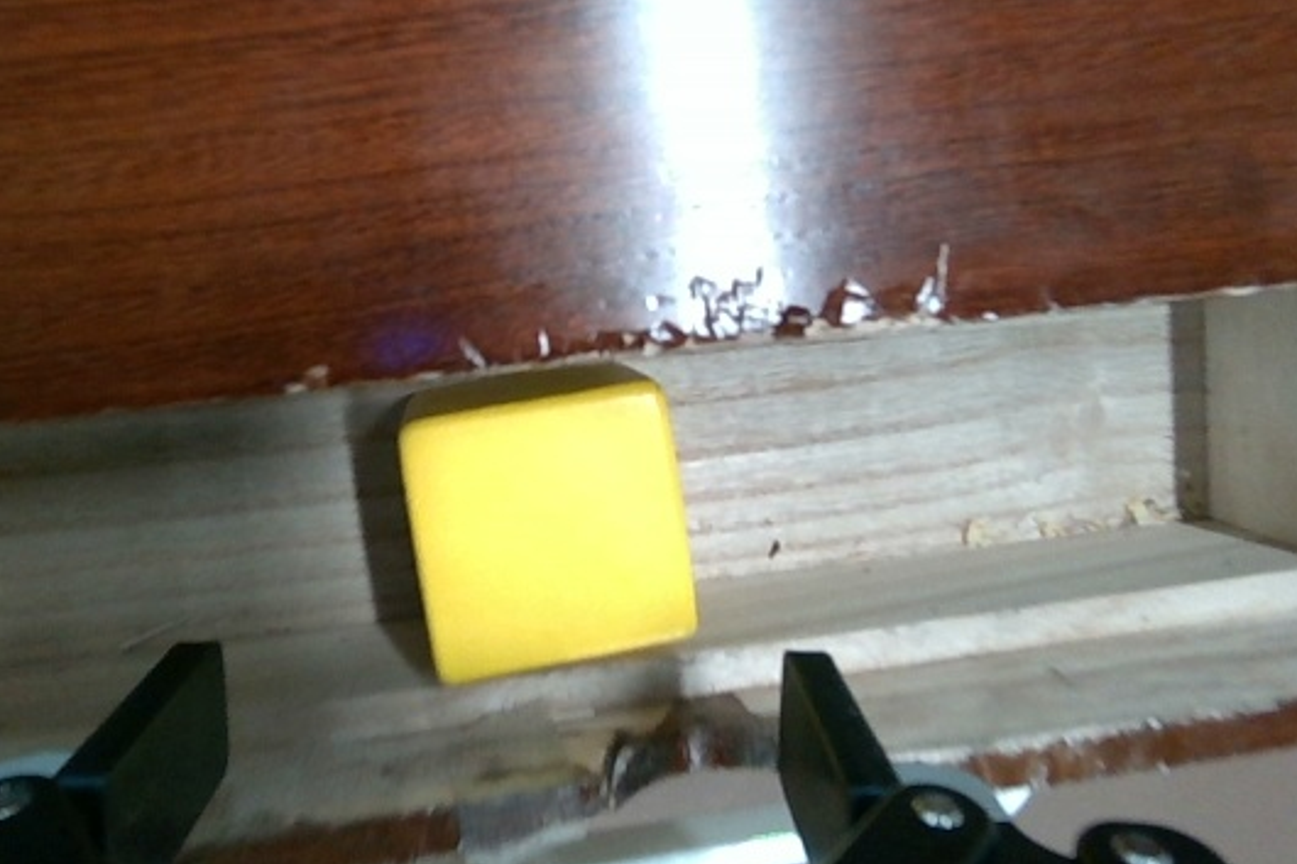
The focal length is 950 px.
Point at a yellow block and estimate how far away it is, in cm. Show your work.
Position in the image: (544, 490)
Endpoints: (413, 540), (679, 496)
Apparent size = √((679 − 413)² + (540 − 496)²) = 270 px
Real size ≈ 4.9 cm
Distance from the camera = focal length × real size ÷ apparent size = 950 × 4.9 ÷ 270 = 17.2 cm
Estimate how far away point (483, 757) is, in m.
0.168
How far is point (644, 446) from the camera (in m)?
0.173
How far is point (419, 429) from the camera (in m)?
0.168
